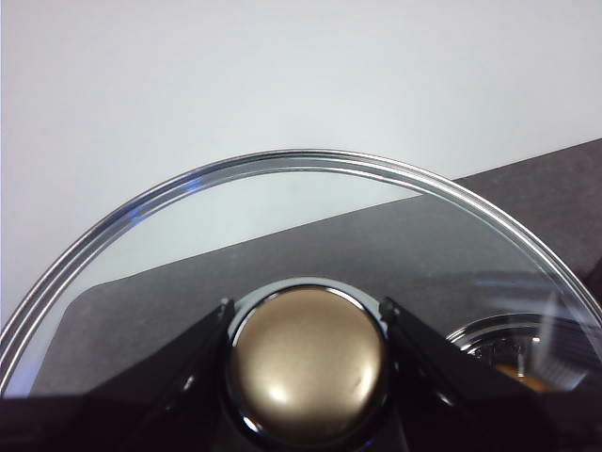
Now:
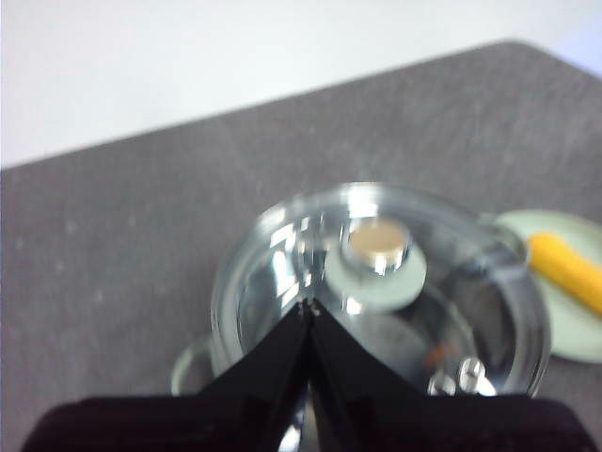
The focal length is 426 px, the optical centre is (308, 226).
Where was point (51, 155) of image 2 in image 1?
[261, 238]
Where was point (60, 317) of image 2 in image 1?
hidden
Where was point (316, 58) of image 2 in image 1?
[487, 153]
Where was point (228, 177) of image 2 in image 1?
[402, 266]
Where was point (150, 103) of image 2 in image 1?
[337, 198]
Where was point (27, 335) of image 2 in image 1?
hidden
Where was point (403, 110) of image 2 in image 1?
[580, 204]
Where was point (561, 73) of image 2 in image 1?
out of view
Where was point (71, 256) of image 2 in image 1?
hidden
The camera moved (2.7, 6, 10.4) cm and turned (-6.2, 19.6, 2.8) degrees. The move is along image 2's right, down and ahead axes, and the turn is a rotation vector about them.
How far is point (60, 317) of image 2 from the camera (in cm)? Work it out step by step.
Same point in image 1: hidden, so can't triangulate
Depth by eye ~ 48.4 cm
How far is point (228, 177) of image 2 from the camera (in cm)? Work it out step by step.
Same point in image 1: (402, 266)
Lens distortion: small
Without the rotation = (402, 266) rotated by (6.2, -19.6, -2.8) degrees = (255, 218)
Shift in y = 218 - 177 = 41 px
Pixels from centre = 218 - 226 = -8 px
Depth = (focal length * move down - pixels from centre * move ahead) / shift = (426 * 6 - (-8) * 10.4) / 41 = (2556 - (-83.2)) / 41 = 2639.2 / 41 = 64.4 cm
